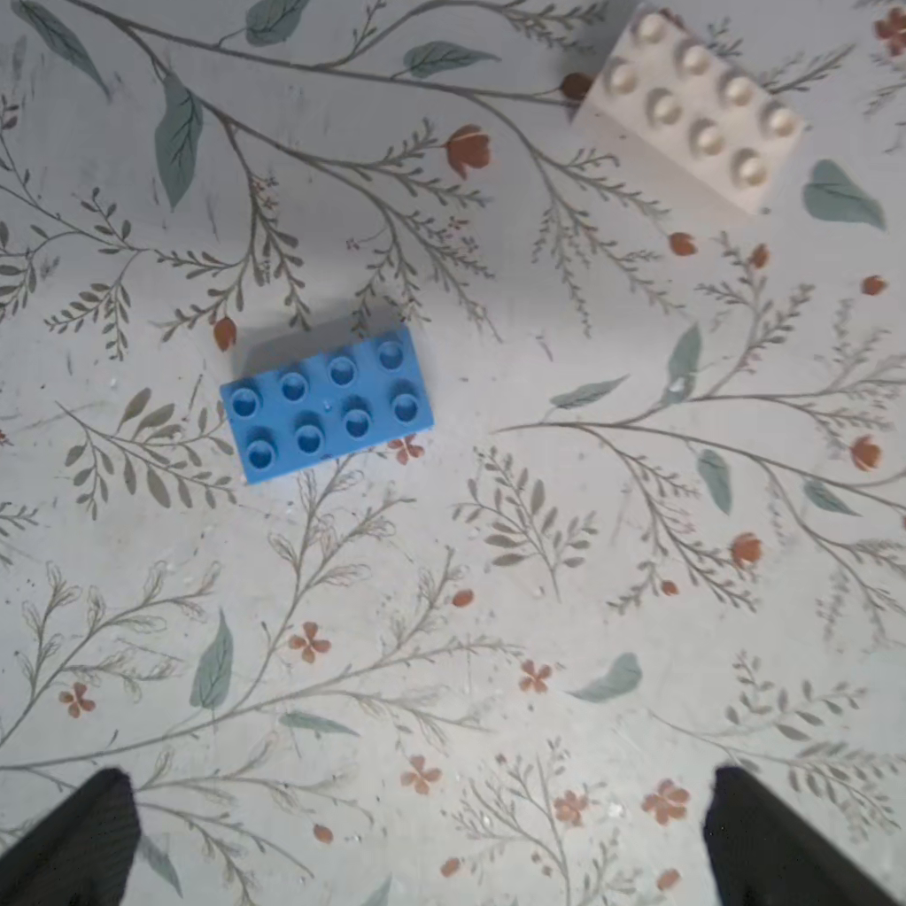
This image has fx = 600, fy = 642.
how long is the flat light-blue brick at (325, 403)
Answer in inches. approximately 2.5 in
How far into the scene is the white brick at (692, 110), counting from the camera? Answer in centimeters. approximately 18.7 cm
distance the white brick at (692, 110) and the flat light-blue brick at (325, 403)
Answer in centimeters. approximately 14.4 cm
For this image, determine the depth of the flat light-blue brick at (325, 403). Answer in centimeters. approximately 19.3 cm
